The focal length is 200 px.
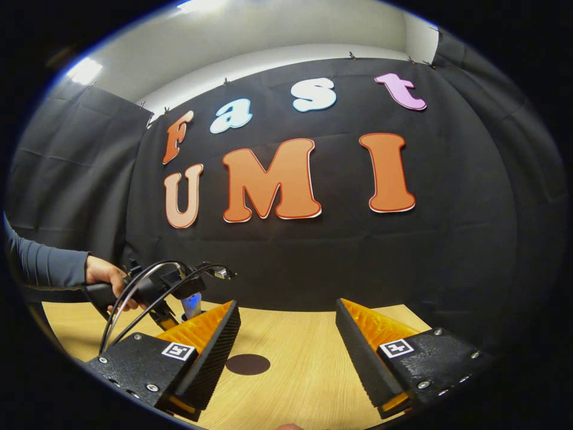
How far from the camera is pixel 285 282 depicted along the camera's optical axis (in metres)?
0.60

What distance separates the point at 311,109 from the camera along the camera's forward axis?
2.008 ft

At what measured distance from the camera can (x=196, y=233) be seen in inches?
29.26

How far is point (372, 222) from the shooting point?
0.53m

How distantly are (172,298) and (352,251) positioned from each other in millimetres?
862

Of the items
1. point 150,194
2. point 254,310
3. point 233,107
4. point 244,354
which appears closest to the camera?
point 244,354

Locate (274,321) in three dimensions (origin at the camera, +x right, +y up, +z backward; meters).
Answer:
(-0.038, -0.381, -0.514)

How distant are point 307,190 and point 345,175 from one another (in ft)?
0.43

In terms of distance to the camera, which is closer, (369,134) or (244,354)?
(244,354)

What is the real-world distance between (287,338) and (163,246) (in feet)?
2.58

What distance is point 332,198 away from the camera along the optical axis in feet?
1.86

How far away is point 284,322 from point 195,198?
25.74 inches

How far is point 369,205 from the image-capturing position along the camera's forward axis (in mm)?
529

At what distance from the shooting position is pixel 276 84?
26.73 inches

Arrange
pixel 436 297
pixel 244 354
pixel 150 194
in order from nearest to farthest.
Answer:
pixel 244 354 < pixel 436 297 < pixel 150 194

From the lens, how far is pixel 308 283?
0.58 metres

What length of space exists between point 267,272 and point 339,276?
0.801 feet

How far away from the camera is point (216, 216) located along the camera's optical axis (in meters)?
0.71

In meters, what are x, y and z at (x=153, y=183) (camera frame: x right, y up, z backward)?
(-0.767, 0.217, -0.893)

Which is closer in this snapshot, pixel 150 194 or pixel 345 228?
pixel 345 228

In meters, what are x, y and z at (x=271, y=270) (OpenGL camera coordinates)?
(-0.049, -0.213, -0.621)

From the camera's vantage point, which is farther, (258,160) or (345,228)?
(258,160)

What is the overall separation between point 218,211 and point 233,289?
35.1cm
